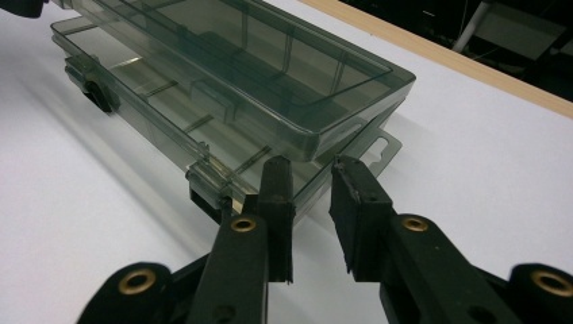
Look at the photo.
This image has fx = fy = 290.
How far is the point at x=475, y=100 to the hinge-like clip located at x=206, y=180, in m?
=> 0.249
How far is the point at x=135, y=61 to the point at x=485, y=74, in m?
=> 0.373
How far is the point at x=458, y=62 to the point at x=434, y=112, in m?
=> 0.162
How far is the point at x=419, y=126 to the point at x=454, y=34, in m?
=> 1.836
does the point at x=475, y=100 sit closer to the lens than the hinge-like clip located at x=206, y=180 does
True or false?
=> false
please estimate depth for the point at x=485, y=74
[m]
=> 0.343
